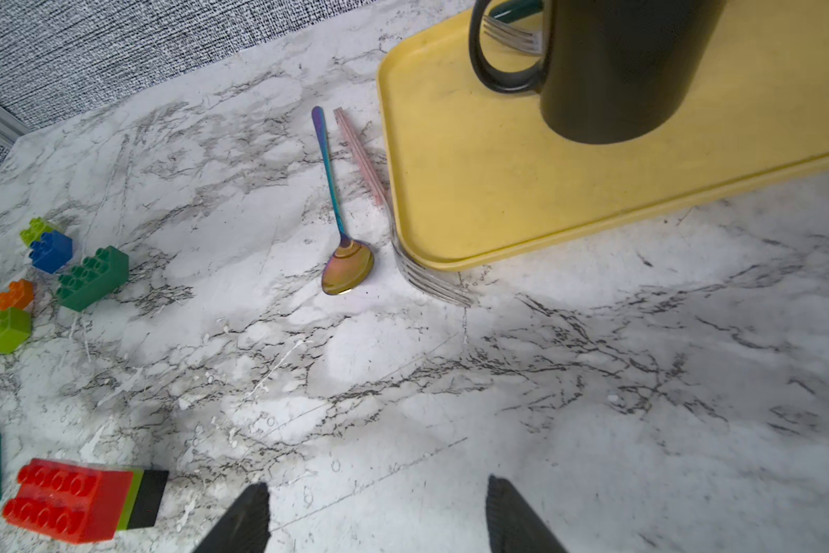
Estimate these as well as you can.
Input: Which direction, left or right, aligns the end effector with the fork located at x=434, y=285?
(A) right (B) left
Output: (A)
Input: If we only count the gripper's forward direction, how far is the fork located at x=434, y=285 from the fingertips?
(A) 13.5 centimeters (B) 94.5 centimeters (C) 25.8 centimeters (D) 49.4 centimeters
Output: (A)
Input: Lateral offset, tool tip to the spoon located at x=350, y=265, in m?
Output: 0.018 meters to the left.
